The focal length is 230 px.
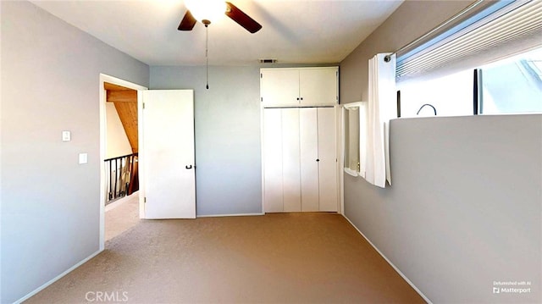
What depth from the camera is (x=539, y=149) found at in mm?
1060

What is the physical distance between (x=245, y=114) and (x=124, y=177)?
3.33 metres

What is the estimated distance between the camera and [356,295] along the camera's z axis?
1.88 meters

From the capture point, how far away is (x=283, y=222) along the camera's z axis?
3.47m

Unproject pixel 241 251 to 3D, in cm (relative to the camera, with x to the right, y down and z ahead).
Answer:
(-34, 114, 263)

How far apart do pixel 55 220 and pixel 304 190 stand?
3.09 meters

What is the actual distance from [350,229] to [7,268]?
11.2 feet

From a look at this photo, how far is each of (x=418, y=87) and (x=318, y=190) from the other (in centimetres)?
226

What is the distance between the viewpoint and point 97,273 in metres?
2.23

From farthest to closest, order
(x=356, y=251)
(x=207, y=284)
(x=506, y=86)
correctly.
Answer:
(x=356, y=251) → (x=207, y=284) → (x=506, y=86)

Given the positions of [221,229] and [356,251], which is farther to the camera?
[221,229]

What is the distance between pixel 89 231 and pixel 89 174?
0.63 metres

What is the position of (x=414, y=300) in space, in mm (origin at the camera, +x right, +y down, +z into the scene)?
(1132, 1169, 1805)

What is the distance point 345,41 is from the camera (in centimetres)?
281

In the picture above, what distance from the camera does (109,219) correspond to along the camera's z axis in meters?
3.66

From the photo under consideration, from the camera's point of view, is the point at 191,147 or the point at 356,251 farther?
the point at 191,147

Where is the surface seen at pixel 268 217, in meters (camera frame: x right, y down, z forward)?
(-0.05, 1.05, 3.70)

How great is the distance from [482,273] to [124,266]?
9.73ft

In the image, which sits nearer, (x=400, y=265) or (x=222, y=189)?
(x=400, y=265)

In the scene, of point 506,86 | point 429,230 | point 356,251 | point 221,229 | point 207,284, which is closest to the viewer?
point 506,86

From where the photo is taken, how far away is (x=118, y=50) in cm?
296

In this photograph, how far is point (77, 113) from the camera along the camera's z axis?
7.70 feet

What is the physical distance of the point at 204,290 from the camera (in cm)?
198
